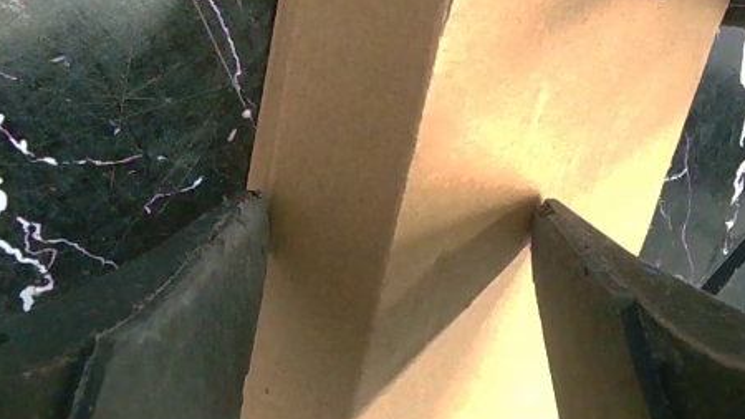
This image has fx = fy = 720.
Prompt: Am I, at my fingertips, closer than 3 cm to the cardboard at (485,57)? Write 1 for yes and 0 for no.
Response: 0

